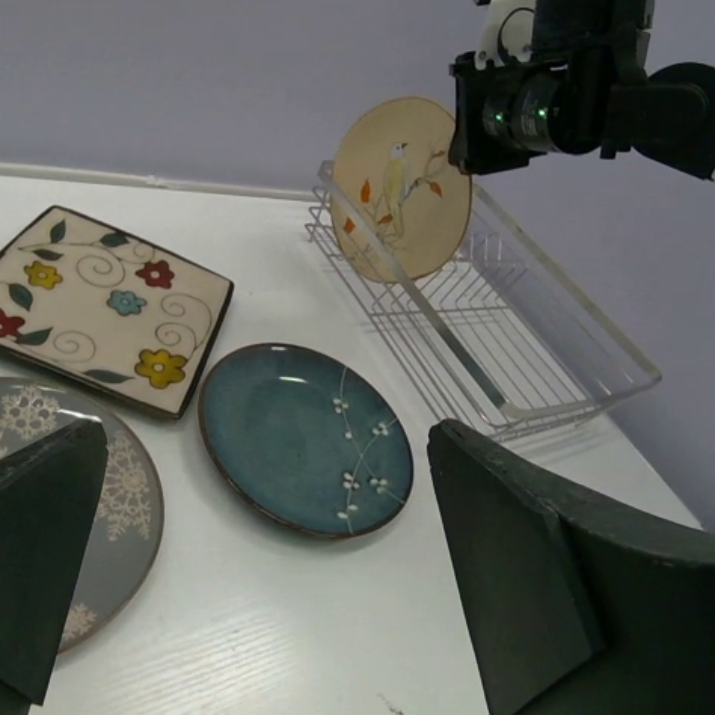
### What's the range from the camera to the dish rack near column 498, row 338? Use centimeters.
The depth is 83.2 centimeters.

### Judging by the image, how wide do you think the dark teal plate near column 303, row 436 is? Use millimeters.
It measures about 208 millimeters.

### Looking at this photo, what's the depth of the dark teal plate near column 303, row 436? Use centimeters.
Its depth is about 55.3 centimeters.

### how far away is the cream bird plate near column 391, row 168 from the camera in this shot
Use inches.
25.2 inches.

